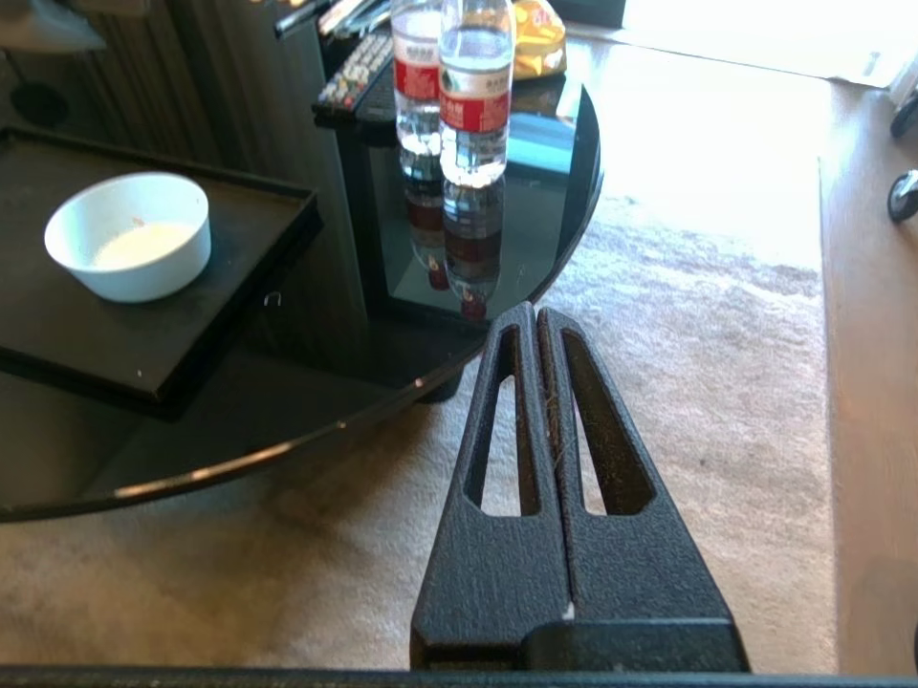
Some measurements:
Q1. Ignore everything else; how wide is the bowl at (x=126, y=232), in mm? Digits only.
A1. 121

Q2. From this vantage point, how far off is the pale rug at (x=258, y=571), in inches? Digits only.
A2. 30.5

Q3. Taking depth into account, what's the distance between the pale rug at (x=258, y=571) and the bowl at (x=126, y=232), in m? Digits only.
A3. 0.451

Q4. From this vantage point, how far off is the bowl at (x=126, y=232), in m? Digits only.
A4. 0.534

